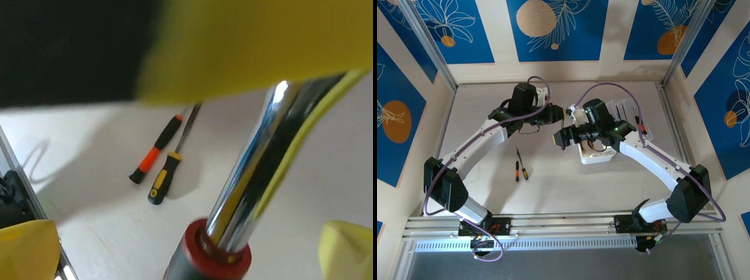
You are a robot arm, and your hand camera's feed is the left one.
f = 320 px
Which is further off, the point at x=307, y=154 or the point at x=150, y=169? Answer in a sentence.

The point at x=150, y=169, it's more distant.

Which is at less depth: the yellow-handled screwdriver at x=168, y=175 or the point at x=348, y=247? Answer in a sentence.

The point at x=348, y=247 is nearer.

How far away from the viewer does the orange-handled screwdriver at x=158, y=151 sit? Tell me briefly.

Approximately 382 mm.

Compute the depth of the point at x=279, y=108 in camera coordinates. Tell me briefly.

Somewhere near 64 mm.

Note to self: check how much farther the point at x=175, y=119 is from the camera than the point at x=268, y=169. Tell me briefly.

Something like 309 mm.

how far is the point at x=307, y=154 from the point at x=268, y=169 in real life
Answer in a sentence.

I'd say 249 mm.

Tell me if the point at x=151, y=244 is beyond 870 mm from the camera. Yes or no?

no

